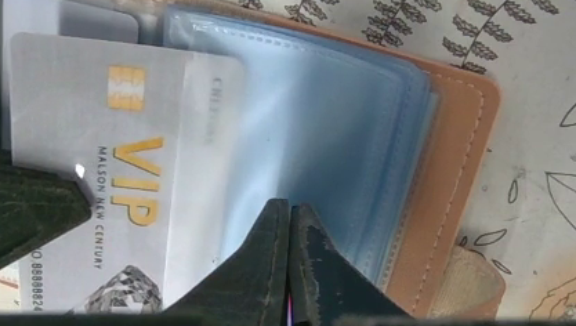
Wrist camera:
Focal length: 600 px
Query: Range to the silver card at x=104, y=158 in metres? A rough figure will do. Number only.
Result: 0.15
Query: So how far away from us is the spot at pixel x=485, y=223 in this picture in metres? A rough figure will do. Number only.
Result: 0.14
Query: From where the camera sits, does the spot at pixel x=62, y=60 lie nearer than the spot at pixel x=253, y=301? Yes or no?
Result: no
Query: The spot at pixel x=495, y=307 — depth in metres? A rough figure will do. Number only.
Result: 0.15
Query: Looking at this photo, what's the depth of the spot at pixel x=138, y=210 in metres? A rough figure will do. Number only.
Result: 0.16
